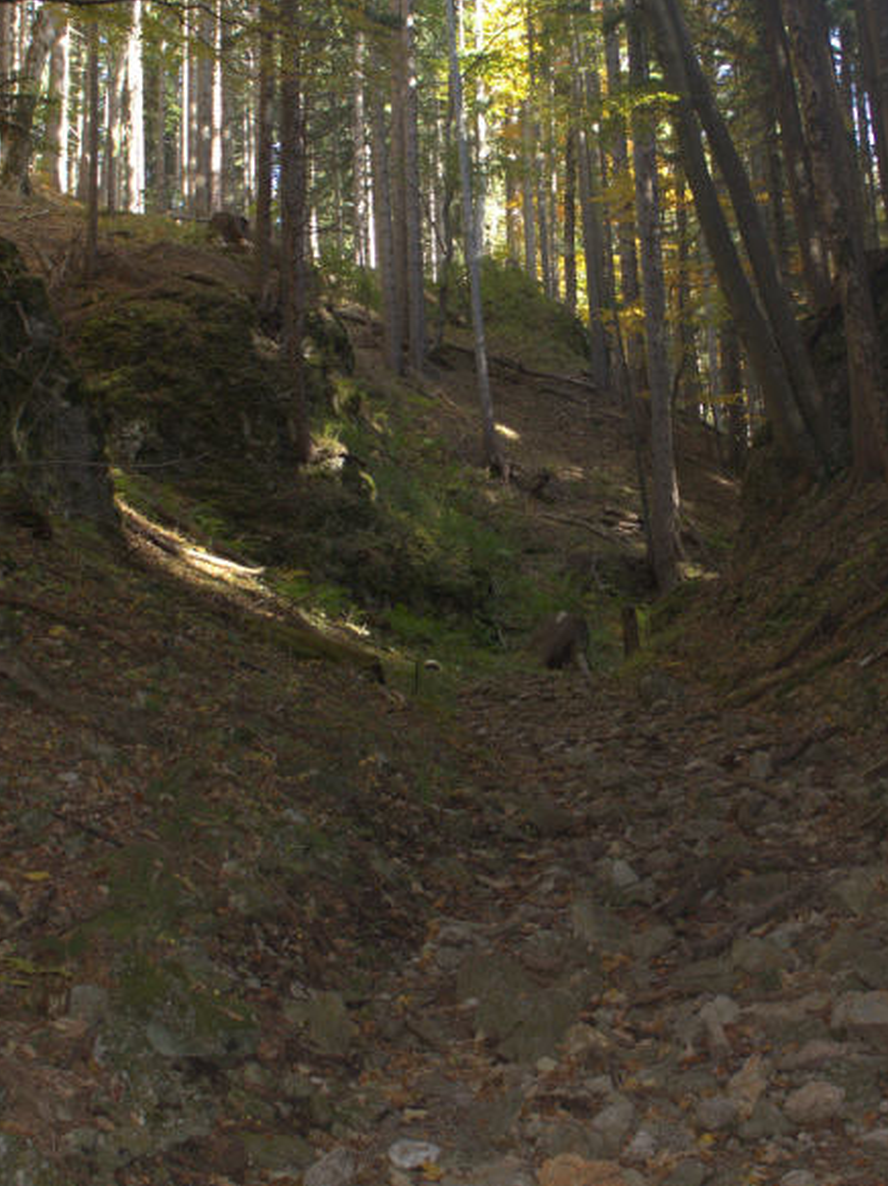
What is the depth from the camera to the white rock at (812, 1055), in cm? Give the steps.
Edge pixels: (782, 1070), (841, 1043)
Physical size across the view ≈ 22.3 cm
Size in pixels = √((841 − 782)² + (1070 − 1043)²) = 65 px
Focal length ≈ 1210 px
Distance from the camera = focal length × physical size / size in pixels = 1210 × 22.3 / 65 = 415.1 cm
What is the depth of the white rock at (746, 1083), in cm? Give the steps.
Edge pixels: (771, 1062), (738, 1115)
Physical size across the view ≈ 20.8 cm
Size in pixels = √((771 − 738)² + (1115 − 1062)²) = 62 px
Distance from the camera = focal length × physical size / size in pixels = 1210 × 20.8 / 62 = 405.9 cm
